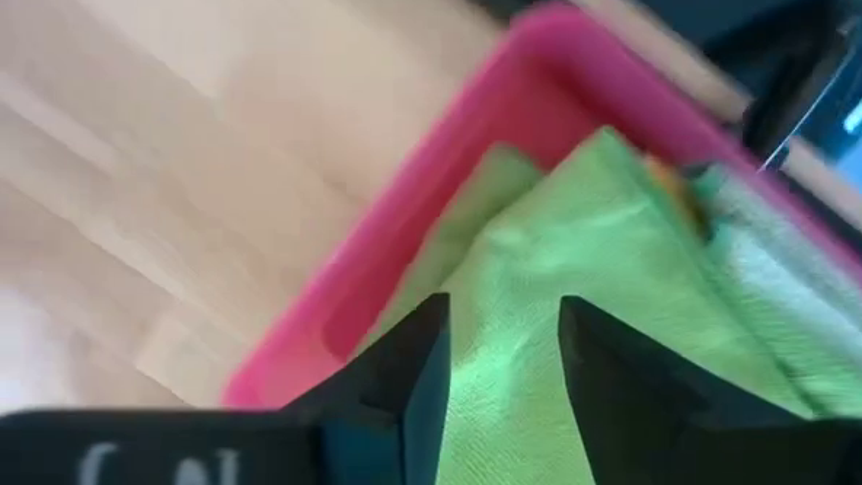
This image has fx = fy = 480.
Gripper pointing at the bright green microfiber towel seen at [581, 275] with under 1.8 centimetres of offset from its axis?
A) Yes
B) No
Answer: B
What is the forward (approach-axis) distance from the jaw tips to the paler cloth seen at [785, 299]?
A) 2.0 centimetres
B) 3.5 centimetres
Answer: B
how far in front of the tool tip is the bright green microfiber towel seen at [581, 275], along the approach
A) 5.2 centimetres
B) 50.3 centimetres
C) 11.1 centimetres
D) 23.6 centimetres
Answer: A
